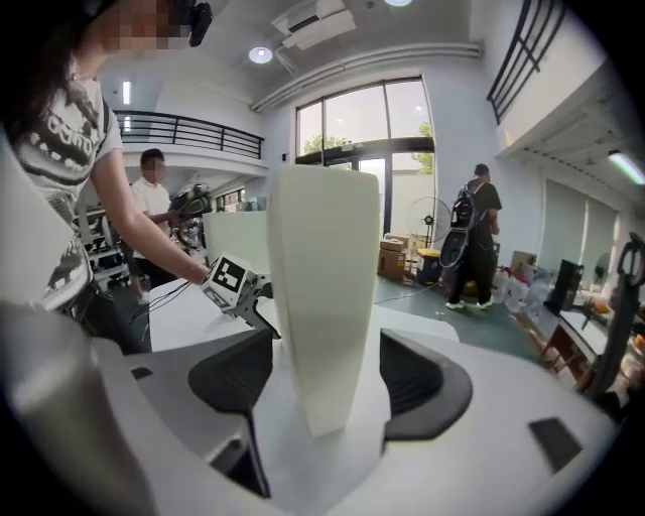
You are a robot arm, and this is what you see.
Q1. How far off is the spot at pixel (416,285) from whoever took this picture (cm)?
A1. 216

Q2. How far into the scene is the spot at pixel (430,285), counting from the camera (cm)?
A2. 209

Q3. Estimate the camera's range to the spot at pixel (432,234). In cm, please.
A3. 247

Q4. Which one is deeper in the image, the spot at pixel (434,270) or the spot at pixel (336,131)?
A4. spot at pixel (336,131)

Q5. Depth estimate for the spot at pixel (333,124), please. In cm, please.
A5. 319

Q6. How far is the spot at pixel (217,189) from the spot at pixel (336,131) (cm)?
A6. 538

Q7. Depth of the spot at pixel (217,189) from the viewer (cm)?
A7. 549

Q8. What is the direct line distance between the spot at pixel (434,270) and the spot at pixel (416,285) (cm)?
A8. 37

